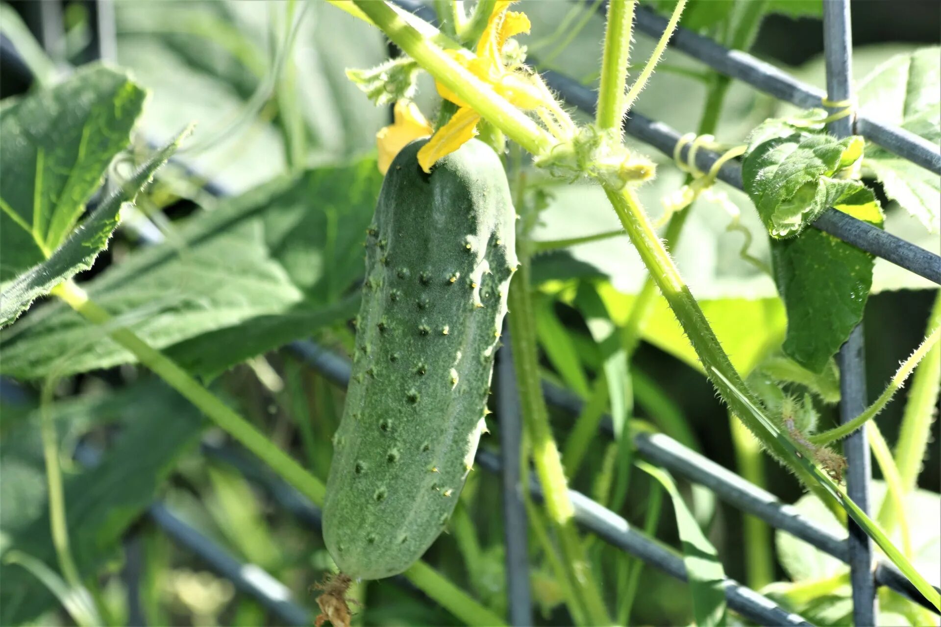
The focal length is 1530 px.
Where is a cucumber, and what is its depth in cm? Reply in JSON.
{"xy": [422, 358], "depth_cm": 36.8}
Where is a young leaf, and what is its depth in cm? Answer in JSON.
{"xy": [823, 285], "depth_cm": 38.1}
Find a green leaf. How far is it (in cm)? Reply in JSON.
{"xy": [725, 320], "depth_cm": 52.2}
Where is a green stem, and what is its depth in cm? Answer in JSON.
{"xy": [696, 324], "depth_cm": 36.4}
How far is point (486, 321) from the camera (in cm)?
37.3
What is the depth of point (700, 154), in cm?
41.1
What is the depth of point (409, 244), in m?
0.369
